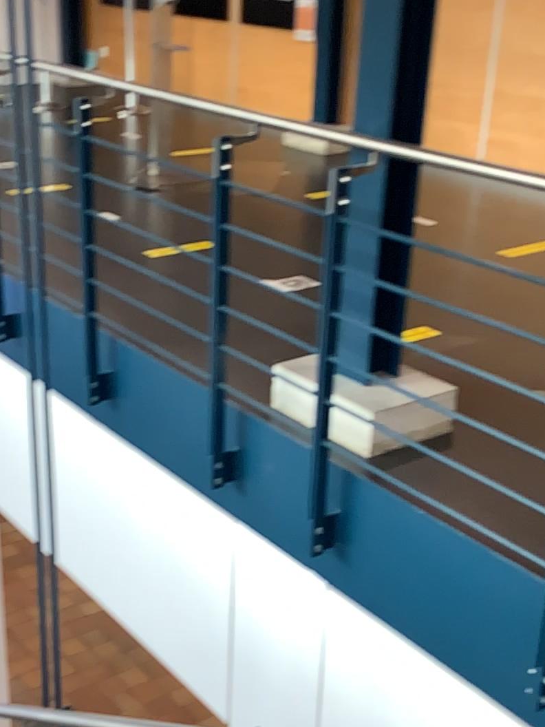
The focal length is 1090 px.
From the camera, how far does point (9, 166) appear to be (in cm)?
267

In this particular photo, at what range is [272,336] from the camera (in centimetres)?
330

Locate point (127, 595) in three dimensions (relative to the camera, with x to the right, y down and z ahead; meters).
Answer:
(-0.62, 0.99, 4.60)

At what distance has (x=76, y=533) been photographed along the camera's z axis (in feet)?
15.2

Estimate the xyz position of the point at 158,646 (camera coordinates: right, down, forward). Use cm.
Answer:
(-48, 119, 451)

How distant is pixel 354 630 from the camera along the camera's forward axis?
11.2 feet

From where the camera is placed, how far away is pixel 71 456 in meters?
4.61

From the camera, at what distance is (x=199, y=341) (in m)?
3.64

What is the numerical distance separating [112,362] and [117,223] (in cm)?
64

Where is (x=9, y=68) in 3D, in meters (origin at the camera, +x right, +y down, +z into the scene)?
(-0.63, -0.70, 2.60)

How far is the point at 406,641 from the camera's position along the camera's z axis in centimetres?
321

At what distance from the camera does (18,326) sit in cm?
284

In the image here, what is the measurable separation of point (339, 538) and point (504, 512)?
525 millimetres

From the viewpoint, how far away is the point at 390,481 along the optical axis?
3.25 m
